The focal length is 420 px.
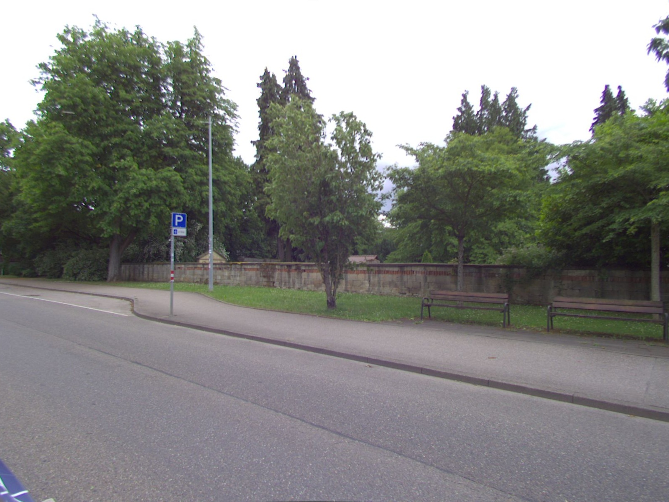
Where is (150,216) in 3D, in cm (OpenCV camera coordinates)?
(-1155, -207, 2566)

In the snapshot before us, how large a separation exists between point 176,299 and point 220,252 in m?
14.8

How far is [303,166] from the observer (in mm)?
11594

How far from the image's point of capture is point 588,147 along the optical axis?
11.0 m

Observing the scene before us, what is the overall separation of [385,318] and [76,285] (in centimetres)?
2523

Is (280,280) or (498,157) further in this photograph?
(280,280)

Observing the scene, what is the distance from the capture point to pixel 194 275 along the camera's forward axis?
2533 centimetres

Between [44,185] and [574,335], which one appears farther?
[44,185]

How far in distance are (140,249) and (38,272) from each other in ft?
50.4

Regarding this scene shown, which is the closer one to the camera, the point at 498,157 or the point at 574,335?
the point at 574,335

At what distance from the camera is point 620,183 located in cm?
1155

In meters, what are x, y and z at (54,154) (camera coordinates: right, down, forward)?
(-16.47, -5.47, 23.79)

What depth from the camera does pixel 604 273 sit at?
44.0 ft

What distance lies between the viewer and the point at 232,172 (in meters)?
29.7

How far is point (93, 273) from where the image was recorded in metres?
30.5

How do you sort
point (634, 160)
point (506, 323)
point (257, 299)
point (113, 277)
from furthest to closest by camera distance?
point (113, 277) → point (257, 299) → point (634, 160) → point (506, 323)

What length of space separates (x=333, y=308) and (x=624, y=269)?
8975 mm

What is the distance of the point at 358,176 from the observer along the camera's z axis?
1245cm

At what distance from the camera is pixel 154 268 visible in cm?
2793

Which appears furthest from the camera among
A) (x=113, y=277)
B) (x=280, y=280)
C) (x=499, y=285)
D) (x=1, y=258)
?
(x=1, y=258)

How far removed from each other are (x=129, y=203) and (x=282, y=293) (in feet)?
39.9

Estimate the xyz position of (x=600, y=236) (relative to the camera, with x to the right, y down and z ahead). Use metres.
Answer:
(7.77, -0.42, 12.57)

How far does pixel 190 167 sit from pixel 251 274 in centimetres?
1088
